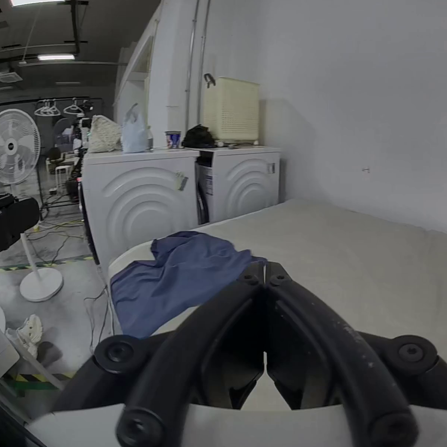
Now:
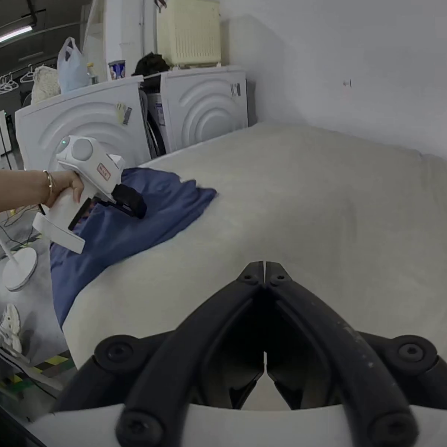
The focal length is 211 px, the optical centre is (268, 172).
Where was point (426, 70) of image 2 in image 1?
[431, 157]
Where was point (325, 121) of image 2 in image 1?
[346, 200]
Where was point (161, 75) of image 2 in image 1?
[214, 152]
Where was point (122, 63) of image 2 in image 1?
[178, 133]
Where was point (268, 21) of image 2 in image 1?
[301, 108]
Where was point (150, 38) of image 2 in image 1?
[194, 105]
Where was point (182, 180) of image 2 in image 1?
[236, 248]
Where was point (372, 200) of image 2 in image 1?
[380, 270]
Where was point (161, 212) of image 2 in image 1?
[228, 272]
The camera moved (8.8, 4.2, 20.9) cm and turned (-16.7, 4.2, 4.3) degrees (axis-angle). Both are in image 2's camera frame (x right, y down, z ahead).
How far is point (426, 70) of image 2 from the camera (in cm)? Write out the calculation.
Match in image 1: (431, 157)
Lens distortion: too large to triangulate
Depth ≈ 68.6 cm
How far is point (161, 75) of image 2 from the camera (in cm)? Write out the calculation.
Match in image 1: (214, 152)
Lens distortion: too large to triangulate
Depth ≈ 80.1 cm
